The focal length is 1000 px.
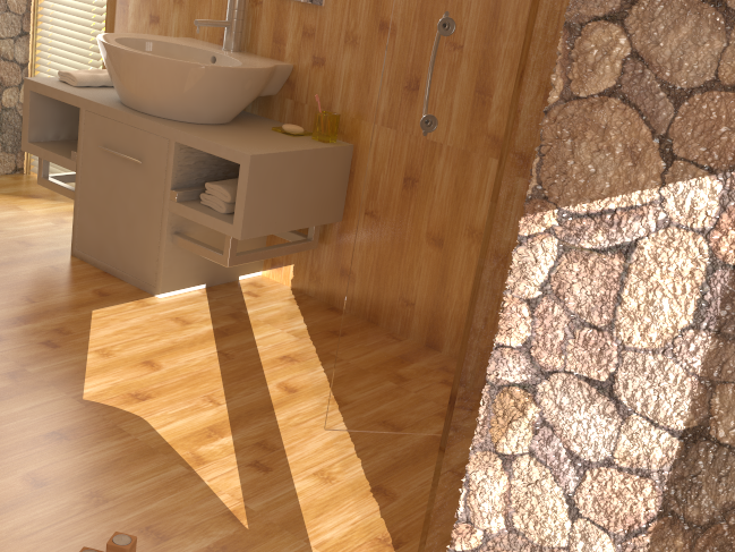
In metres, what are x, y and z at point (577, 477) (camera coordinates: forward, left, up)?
(1.61, -0.33, -0.32)

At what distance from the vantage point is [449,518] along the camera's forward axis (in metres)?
1.78

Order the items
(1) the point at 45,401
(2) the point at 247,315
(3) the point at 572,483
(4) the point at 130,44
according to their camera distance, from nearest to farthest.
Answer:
(3) the point at 572,483
(1) the point at 45,401
(2) the point at 247,315
(4) the point at 130,44

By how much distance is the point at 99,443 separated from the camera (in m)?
2.37

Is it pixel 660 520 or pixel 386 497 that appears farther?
pixel 386 497

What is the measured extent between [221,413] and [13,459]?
567 millimetres

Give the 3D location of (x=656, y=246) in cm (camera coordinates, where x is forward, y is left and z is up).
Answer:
(147, -42, 4)

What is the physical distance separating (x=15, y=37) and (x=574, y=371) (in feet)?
11.2

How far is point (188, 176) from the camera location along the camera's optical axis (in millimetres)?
3244

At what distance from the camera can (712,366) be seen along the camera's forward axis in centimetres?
145

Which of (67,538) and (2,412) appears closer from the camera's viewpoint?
(67,538)

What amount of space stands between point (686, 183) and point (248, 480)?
51.2 inches

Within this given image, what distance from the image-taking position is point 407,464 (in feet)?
8.27

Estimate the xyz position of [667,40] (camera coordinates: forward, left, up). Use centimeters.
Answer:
(141, -42, 33)

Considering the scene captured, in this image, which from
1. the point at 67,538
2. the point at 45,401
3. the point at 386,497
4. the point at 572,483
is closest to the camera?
the point at 572,483

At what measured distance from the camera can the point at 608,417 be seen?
5.11 ft

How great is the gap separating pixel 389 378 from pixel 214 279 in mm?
1142

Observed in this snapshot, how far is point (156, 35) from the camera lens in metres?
3.62

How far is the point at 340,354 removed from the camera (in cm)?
250

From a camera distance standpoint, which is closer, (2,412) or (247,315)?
(2,412)

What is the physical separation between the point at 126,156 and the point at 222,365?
0.84 m

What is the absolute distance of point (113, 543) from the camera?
1.81m

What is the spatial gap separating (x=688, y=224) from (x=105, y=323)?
205 centimetres
